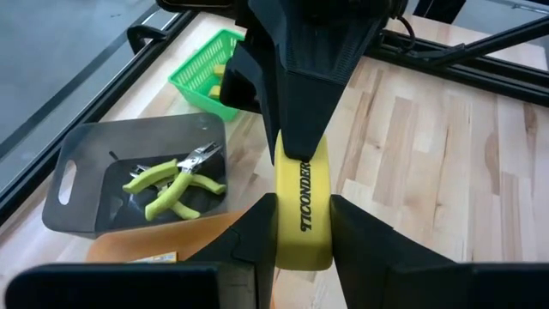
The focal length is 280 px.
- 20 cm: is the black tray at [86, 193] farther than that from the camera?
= Yes
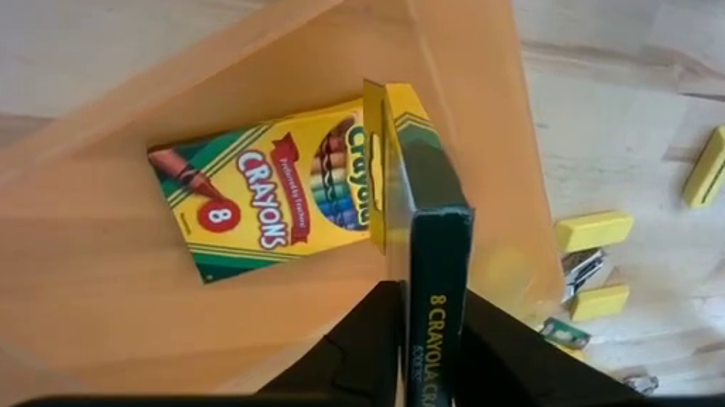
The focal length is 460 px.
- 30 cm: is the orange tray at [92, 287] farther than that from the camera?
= No
